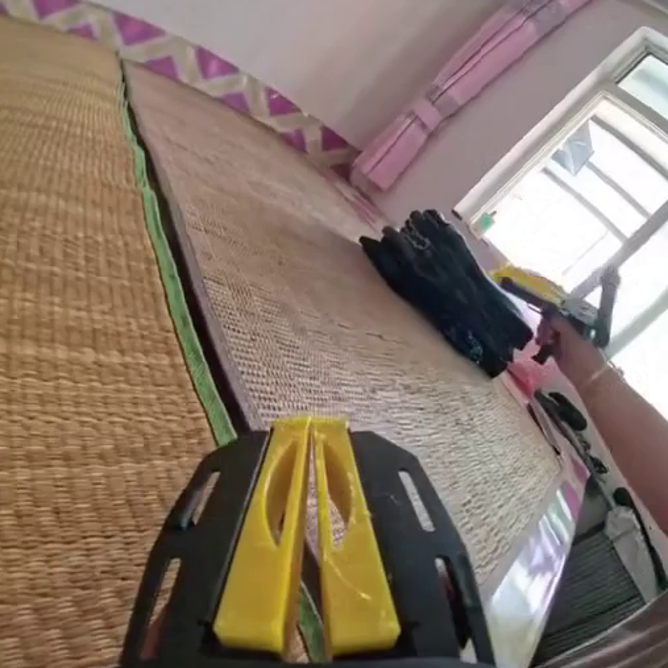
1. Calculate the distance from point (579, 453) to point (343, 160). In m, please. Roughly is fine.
2.4 m.
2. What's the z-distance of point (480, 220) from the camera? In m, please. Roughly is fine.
2.2 m.
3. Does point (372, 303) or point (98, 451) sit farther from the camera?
Point (372, 303).
